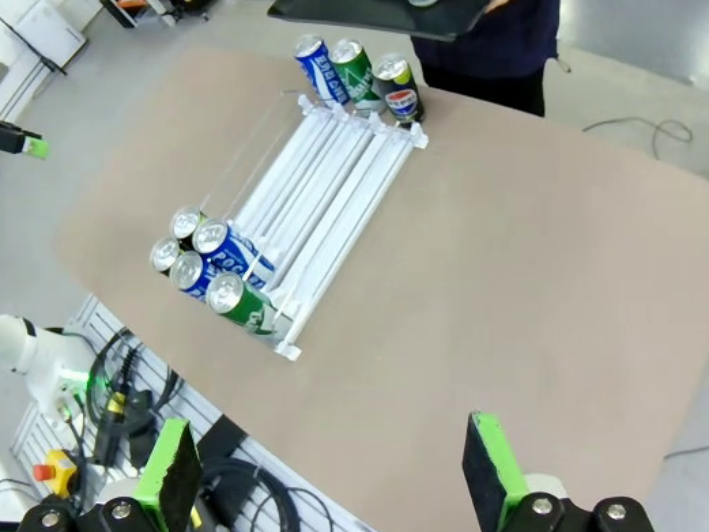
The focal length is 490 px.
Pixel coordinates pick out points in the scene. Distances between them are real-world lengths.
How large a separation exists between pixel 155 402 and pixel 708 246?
0.965 meters

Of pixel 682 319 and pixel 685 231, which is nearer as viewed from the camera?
pixel 682 319

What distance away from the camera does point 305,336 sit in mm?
668

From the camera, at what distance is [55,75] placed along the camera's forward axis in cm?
351.0

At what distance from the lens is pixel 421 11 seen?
60.2cm

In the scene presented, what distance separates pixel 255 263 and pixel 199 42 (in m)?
2.628

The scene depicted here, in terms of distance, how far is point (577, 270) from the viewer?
0.572 meters

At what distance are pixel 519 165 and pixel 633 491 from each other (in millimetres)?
449

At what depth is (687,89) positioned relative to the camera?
1.534 m

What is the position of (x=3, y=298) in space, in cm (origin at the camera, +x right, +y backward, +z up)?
(-220.6, -255.3, -20.1)

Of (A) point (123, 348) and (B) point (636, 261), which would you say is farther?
(A) point (123, 348)

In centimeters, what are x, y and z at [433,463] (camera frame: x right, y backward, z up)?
(9.4, -54.5, -23.1)

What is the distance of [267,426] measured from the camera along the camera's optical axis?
0.635 m

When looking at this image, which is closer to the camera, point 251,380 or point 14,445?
point 251,380

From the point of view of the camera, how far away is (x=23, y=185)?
2956 mm

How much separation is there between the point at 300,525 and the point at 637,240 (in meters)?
0.646

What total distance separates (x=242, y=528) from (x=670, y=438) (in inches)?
25.81

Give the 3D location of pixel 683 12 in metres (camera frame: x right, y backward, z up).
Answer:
(1.495, -1.665, 1.145)

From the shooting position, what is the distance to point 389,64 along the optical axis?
653 mm

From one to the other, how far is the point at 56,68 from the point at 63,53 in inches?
5.57

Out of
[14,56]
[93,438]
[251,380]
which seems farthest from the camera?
[14,56]

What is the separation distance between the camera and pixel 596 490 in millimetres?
467

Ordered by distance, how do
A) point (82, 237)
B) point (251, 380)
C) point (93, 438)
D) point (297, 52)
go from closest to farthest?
point (251, 380)
point (297, 52)
point (93, 438)
point (82, 237)
